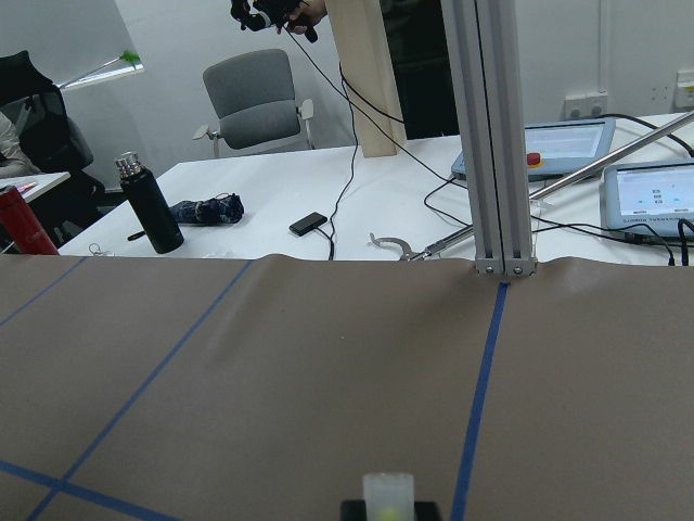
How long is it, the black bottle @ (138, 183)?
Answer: I'd say 23.1 cm.
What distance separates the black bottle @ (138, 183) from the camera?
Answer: It's about 106.6 cm away.
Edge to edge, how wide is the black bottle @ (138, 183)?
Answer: My estimate is 6.7 cm.
